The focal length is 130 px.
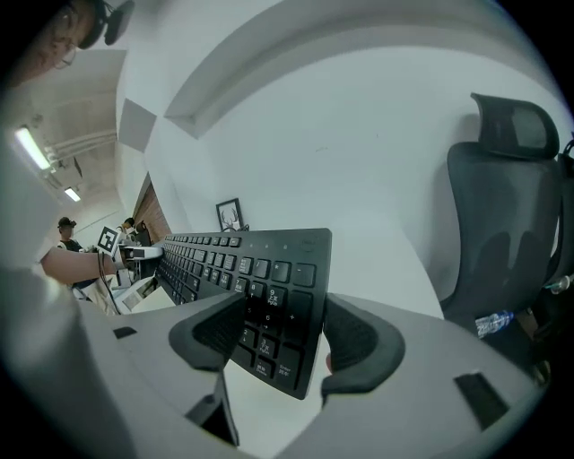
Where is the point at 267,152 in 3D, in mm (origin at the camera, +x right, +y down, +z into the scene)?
(-71, -278, 472)

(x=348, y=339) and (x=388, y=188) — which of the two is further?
(x=388, y=188)

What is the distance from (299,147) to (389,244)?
46.2 centimetres

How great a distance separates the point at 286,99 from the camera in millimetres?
360

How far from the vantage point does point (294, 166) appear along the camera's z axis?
0.454 meters

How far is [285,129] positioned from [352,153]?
0.786ft

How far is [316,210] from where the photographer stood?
48.6 cm

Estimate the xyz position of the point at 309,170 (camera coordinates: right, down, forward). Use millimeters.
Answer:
(80, -190, 439)

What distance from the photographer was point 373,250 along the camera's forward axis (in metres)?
0.443

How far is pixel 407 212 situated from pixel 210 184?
880 mm

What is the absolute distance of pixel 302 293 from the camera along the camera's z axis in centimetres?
9.5

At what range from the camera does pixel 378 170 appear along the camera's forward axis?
348 millimetres

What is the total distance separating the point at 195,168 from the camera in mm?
589

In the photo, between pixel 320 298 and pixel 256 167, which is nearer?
pixel 320 298

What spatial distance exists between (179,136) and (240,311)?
825 millimetres

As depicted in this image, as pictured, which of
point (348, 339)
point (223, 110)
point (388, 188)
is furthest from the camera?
point (223, 110)

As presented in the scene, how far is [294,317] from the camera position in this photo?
90 mm

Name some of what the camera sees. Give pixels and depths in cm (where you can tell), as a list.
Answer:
- dark office chair [501,207]
- keyboard [261,264]: 11.1 cm
